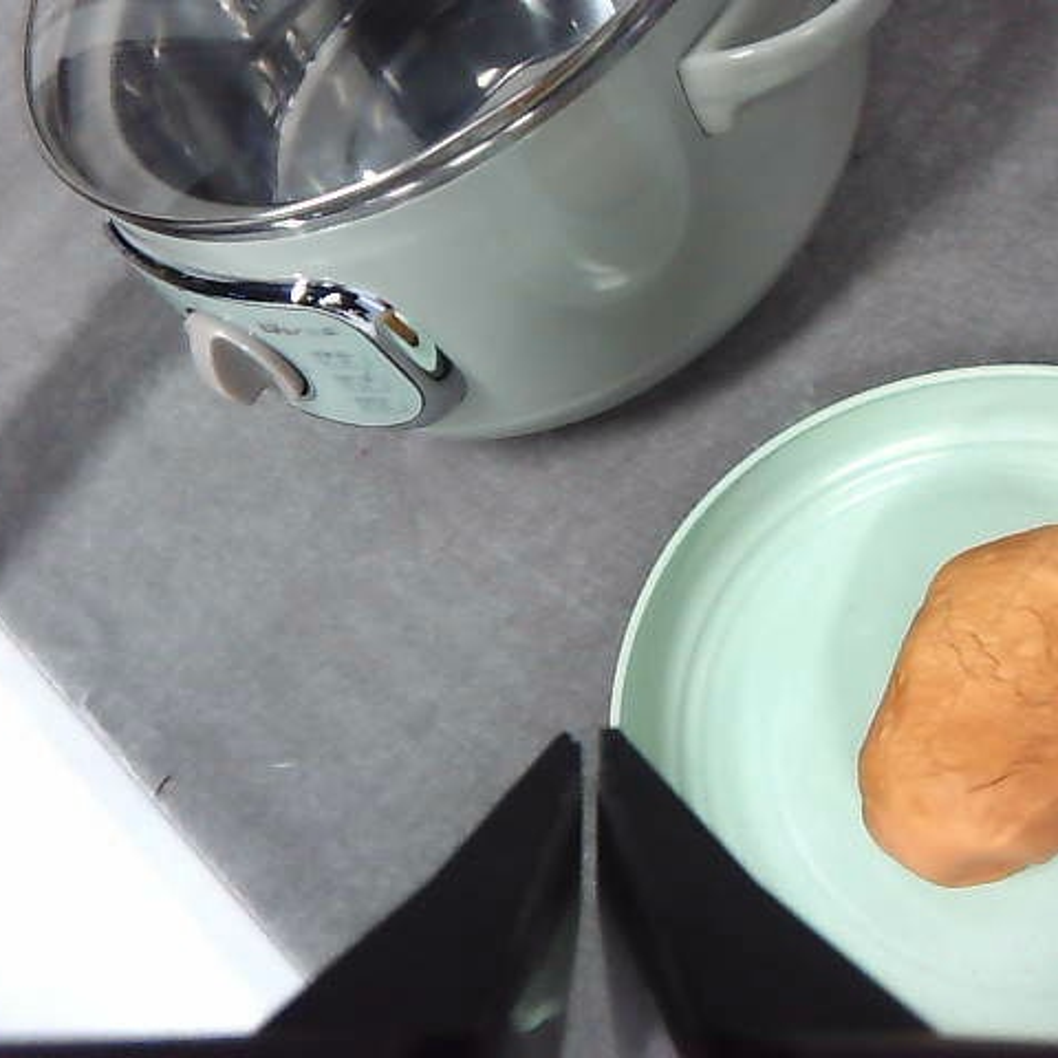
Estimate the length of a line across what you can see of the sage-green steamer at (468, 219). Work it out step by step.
Real size: about 20.4 cm
Endpoints: (109, 219), (816, 219)
Size in pixels = 816 - 109 = 707 px
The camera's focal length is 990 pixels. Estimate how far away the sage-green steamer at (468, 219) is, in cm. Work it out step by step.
Depth = focal length * real size / size in pixels = 990 * 20.4 / 707 = 28.6 cm
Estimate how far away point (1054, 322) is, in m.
0.305
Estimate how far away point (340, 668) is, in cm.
35.4
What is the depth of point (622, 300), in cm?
28.1
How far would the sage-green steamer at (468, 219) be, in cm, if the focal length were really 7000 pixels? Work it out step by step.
Depth = focal length * real size / size in pixels = 7000 * 20.4 / 707 = 202.0 cm
